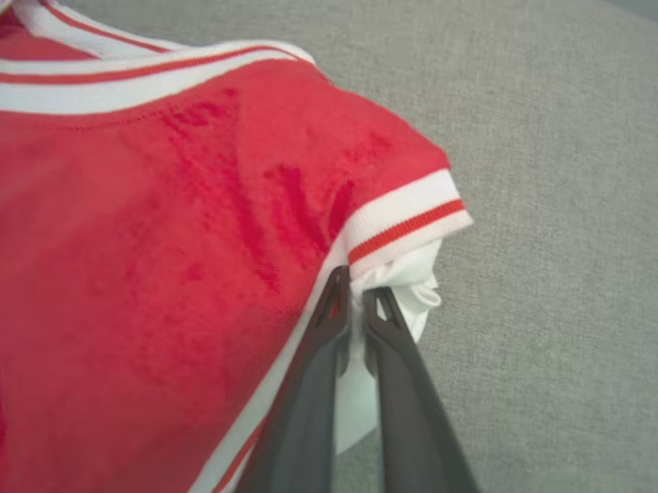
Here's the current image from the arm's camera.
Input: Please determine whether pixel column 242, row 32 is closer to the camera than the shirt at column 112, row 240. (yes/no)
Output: No
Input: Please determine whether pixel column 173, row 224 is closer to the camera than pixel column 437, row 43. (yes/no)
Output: Yes
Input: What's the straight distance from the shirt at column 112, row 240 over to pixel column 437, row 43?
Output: About 0.185 meters apart.
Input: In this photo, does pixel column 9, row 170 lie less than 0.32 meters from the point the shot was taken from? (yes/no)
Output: Yes
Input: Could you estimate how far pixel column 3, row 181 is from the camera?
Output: Depth: 0.131 meters.
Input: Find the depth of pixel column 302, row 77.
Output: Around 0.150 meters.
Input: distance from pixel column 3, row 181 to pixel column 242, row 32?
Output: 0.124 meters
